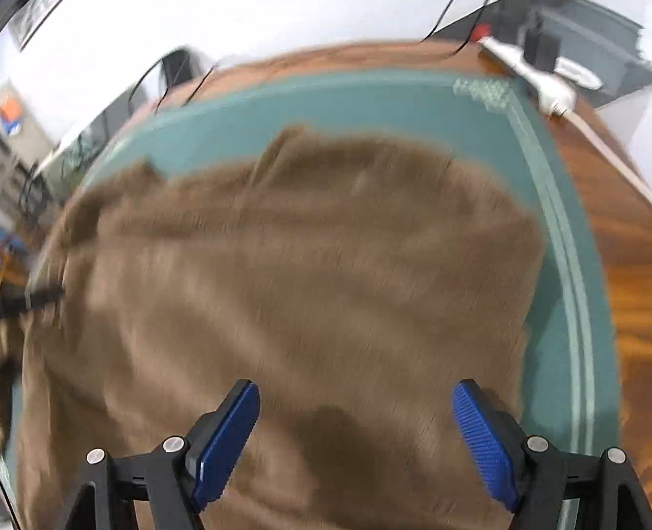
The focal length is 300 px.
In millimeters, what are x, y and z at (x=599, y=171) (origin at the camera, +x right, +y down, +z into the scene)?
(283, -113, 210)

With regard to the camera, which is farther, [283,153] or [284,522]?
[283,153]

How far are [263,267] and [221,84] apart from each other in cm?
47.8

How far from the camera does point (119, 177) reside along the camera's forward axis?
0.860ft

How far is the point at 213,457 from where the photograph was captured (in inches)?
2.60

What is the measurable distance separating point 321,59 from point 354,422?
527mm

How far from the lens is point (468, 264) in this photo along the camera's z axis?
0.153 m

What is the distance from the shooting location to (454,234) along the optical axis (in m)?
0.160

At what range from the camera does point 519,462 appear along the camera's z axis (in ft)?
0.174

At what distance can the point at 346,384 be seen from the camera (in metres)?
0.137

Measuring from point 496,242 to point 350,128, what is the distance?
0.199 meters

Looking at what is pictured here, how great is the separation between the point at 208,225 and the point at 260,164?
6.2cm

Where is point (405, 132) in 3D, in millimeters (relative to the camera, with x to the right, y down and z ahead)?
(74, -133, 270)

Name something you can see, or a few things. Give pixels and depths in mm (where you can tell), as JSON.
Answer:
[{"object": "round wooden table", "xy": [643, 300]}, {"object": "white power strip", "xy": [546, 86], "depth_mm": 260}]

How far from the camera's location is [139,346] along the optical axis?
179 mm

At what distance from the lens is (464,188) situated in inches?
6.52

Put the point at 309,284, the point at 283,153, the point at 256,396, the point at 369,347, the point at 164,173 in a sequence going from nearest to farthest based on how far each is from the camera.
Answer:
1. the point at 256,396
2. the point at 369,347
3. the point at 309,284
4. the point at 283,153
5. the point at 164,173

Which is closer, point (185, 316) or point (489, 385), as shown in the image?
point (489, 385)
